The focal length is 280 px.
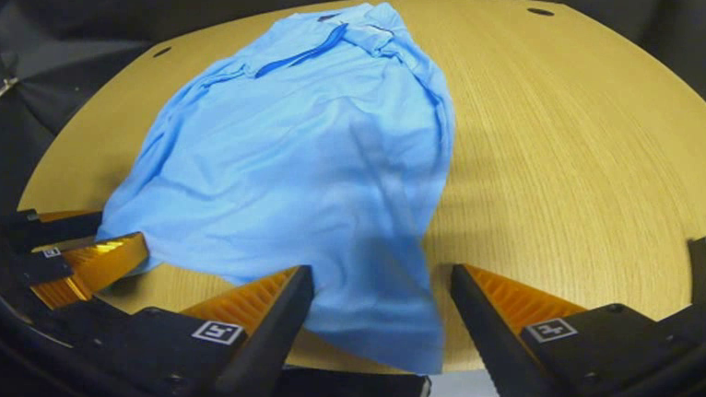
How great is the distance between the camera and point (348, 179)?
0.200m

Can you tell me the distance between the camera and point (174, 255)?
0.192 meters

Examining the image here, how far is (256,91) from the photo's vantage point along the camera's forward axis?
29.1cm

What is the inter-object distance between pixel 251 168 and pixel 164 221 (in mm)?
102

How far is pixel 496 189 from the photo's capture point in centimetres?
18.0

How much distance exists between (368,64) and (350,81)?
4.3 centimetres

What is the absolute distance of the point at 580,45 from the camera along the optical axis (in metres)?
0.270

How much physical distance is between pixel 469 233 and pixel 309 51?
0.321 metres

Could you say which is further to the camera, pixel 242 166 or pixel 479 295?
pixel 242 166

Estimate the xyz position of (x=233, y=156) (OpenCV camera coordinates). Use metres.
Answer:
(-0.109, -0.041, 0.233)

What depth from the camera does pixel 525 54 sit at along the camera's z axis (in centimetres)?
26.7

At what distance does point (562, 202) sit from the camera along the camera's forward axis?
0.161 metres

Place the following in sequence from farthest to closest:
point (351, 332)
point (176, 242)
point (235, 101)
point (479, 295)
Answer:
point (235, 101), point (176, 242), point (351, 332), point (479, 295)

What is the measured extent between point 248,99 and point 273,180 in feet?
0.477

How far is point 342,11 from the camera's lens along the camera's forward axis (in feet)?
1.393

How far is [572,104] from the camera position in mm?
206

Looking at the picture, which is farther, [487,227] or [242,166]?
[242,166]

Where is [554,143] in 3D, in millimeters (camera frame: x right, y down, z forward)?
(172, -50, 188)

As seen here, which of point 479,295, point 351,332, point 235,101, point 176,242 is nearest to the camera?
point 479,295

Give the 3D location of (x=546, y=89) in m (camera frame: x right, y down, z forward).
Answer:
(0.209, -0.130, 0.225)

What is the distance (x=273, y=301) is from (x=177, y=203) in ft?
0.527

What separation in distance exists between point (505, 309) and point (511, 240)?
0.080 m

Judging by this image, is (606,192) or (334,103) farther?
(334,103)
